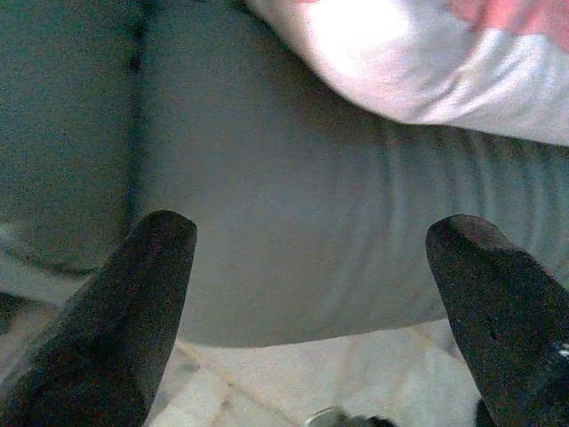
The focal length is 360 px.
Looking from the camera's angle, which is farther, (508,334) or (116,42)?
(116,42)

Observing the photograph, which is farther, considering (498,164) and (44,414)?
(498,164)

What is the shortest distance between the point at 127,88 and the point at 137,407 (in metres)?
0.172

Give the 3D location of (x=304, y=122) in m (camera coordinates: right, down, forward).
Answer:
(0.008, -0.048, 0.191)

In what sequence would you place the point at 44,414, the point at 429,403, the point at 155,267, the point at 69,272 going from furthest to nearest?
the point at 429,403 > the point at 69,272 > the point at 155,267 > the point at 44,414

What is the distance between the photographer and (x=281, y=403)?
57.9 cm

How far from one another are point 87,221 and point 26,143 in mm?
43

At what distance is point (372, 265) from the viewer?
0.666 ft

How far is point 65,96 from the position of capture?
14.7 cm

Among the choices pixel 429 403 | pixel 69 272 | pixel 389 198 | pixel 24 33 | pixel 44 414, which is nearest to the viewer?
pixel 44 414

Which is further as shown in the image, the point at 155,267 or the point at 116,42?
the point at 116,42

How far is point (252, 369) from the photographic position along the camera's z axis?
59.8 cm

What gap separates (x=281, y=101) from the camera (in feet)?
0.634

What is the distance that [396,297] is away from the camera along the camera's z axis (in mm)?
217

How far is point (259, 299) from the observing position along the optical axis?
0.202m

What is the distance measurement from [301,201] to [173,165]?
0.067m

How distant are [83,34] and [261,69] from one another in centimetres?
8.7

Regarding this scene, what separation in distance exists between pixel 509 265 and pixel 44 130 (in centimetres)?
15.6

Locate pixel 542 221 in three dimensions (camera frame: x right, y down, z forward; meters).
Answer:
(0.153, 0.005, 0.218)

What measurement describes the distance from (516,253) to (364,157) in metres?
0.125

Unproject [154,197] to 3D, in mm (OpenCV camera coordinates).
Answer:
(-67, -8, 179)

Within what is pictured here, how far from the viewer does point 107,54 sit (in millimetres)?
181

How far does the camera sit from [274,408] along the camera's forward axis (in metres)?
0.574
